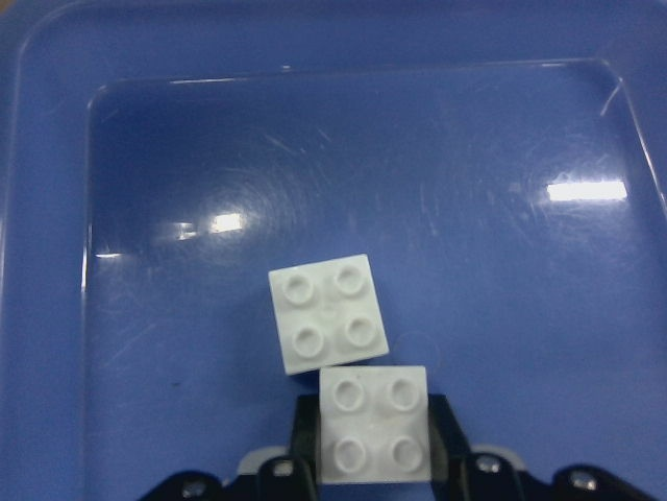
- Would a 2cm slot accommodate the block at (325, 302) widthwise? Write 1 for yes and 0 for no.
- 0
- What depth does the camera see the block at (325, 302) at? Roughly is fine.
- The range from the camera to the block at (325, 302) is 6in.
